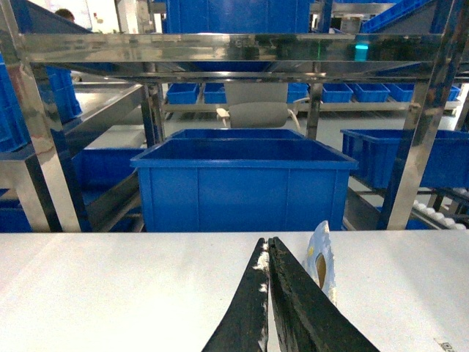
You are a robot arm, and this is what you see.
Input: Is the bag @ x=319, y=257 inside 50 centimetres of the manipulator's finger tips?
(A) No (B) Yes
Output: (B) Yes
